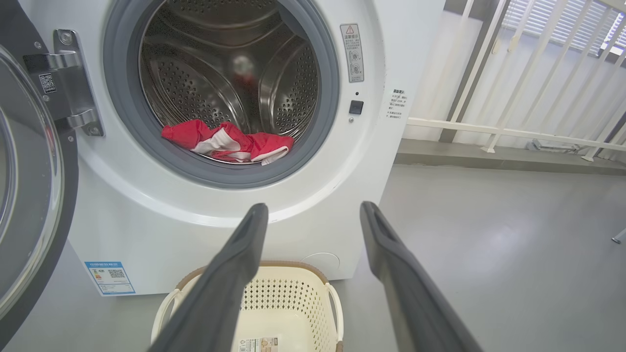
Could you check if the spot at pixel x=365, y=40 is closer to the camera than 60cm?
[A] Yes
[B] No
A
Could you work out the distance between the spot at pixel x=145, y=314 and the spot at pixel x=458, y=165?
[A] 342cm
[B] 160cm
B
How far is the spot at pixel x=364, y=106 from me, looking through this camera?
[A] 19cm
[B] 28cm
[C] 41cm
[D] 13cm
C
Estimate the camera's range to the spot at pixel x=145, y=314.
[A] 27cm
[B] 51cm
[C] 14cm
B
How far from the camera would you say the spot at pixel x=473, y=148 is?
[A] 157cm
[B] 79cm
A
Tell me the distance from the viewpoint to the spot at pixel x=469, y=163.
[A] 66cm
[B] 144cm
B
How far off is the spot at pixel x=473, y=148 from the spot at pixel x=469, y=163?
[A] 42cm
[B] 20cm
B
